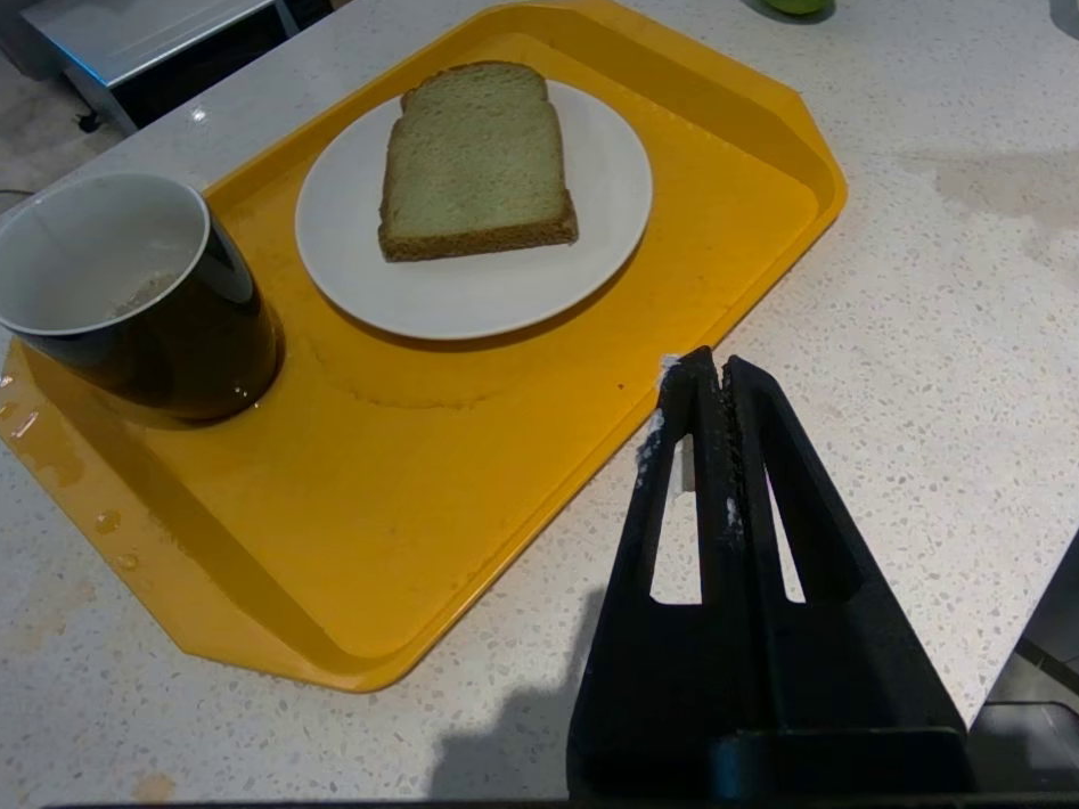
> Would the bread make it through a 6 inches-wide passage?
yes
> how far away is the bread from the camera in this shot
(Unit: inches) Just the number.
16.8
